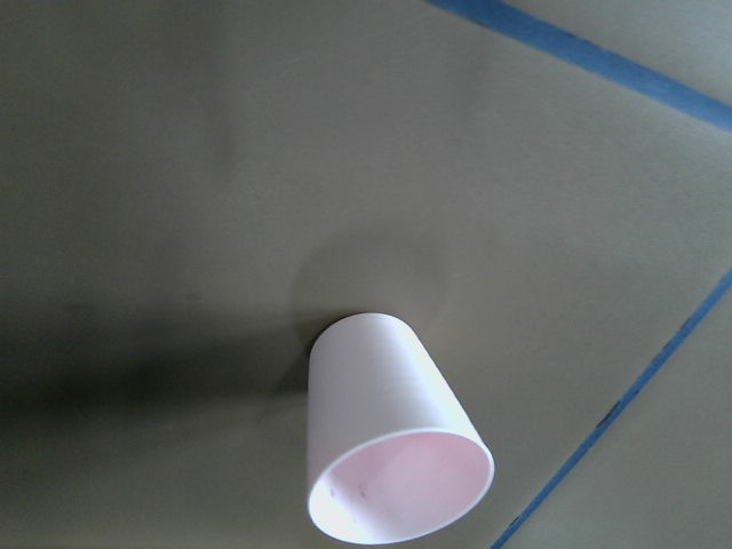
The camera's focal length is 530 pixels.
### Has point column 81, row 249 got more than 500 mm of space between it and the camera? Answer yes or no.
no

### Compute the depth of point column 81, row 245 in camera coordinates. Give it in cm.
I'd estimate 22 cm.

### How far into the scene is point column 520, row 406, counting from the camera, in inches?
Depth: 13 in.

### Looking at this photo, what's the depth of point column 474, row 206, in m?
Its depth is about 0.25 m.

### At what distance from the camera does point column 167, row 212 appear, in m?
Close to 0.22 m.

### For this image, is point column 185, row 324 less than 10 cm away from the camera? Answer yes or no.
no

